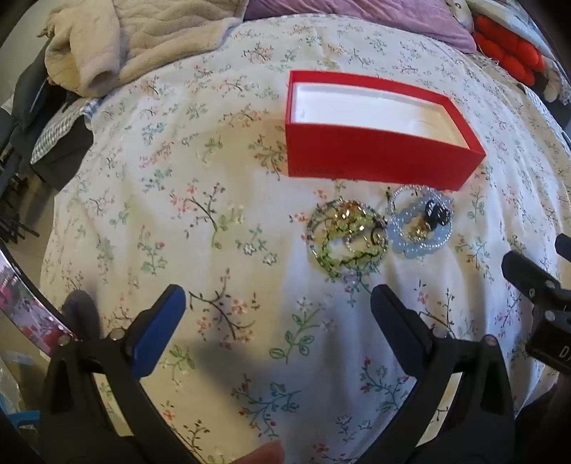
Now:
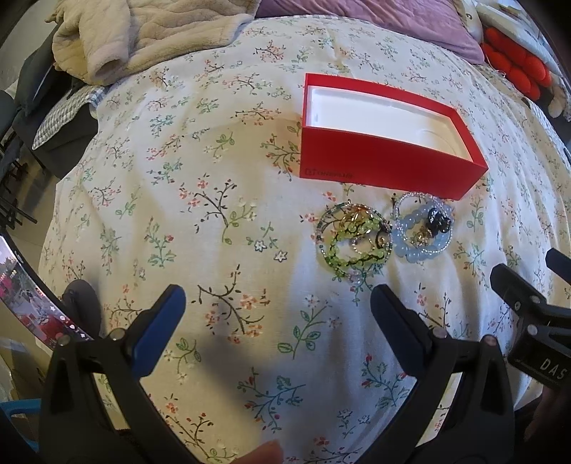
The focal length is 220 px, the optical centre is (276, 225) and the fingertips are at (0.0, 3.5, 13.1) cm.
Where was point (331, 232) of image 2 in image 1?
[323, 231]
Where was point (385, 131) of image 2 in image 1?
[375, 123]
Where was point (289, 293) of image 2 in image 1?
[281, 296]
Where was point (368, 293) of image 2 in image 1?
[364, 293]
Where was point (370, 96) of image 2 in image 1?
[358, 89]
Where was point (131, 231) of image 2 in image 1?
[125, 239]
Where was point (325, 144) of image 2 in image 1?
[312, 140]
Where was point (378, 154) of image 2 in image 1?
[366, 147]
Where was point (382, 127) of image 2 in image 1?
[372, 119]
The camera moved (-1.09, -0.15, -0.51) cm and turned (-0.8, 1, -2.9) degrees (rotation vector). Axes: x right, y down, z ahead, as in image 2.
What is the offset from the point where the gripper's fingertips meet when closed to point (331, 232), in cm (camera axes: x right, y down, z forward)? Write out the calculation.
Match in image 1: (323, 231)
Lens distortion: too large to triangulate
Depth ~ 16.4 cm
Right of the camera = (x - centre x) * depth / focal length = (331 - 276) * 16.4 / 220 = 4.1 cm
Down from the camera = (y - centre y) * depth / focal length = (232 - 225) * 16.4 / 220 = 0.5 cm
Offset = (right, down, depth) - fingertips = (4.1, 0.5, 16.4) - (0.0, 3.5, 13.1) = (4.1, -3.0, 3.3) cm
Between the fingers? no
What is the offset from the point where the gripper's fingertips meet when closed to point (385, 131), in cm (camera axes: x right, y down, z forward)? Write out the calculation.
Match in image 1: (375, 123)
Lens distortion: too large to triangulate
Depth ~ 16.5 cm
Right of the camera ~ 9.6 cm
Down from the camera ~ -8.3 cm
Offset = (right, down, depth) - fingertips = (9.6, -8.3, 16.5) - (0.0, 3.5, 13.1) = (9.6, -11.8, 3.4) cm
Between the fingers? no
